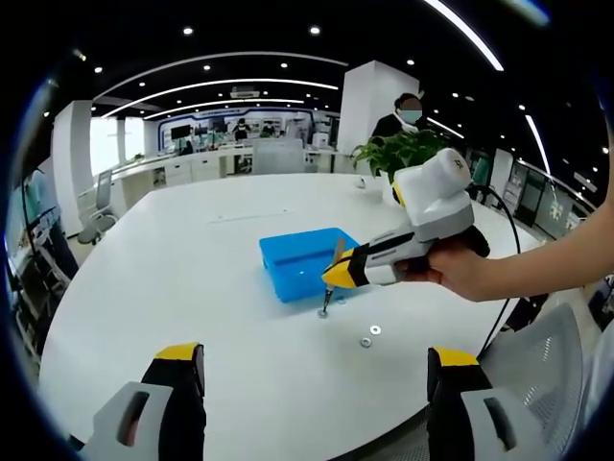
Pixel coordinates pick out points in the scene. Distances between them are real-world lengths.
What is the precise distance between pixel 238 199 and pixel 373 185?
70.5 cm

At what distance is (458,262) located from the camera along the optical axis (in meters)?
0.164

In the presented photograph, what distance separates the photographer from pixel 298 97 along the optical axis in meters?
4.042

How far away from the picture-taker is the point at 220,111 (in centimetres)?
382.3

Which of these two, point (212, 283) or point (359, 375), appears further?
point (212, 283)

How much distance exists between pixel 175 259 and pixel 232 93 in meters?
5.062

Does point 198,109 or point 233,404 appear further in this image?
point 198,109

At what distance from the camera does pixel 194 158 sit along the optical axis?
1.921 meters

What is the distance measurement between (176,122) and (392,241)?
603.2 cm

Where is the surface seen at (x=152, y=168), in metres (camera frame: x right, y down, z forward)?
(-2.148, -1.028, 1.824)

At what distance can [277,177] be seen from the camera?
1017 mm

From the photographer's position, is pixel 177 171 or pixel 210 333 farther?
pixel 177 171

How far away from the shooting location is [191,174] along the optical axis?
78.49 inches

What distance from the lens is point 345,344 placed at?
0.821 feet

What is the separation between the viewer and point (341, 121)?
2944 millimetres

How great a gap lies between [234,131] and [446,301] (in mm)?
5383

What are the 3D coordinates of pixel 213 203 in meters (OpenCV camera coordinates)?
(-0.378, -0.162, 0.651)

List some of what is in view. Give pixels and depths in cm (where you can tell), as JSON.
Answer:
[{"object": "white table", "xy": [174, 279], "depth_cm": 31.5}, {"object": "person", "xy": [408, 109]}, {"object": "potted plant", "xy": [398, 148], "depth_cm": 64.1}]
